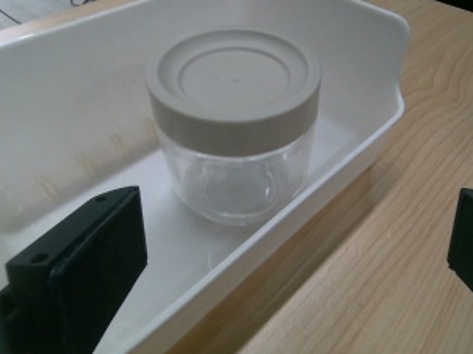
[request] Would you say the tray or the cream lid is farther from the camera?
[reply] the tray
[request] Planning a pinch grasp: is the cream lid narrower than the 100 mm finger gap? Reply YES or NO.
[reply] YES
